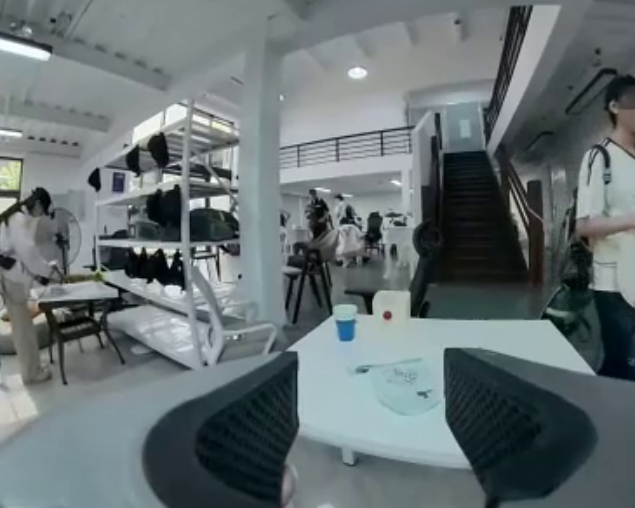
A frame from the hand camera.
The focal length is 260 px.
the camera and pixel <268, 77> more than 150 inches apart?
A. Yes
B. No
B
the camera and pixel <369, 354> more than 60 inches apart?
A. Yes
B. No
B
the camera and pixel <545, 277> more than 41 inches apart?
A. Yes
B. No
A
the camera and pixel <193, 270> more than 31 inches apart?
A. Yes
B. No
A
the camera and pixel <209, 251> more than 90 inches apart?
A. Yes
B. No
A
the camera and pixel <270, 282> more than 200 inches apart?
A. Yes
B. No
B
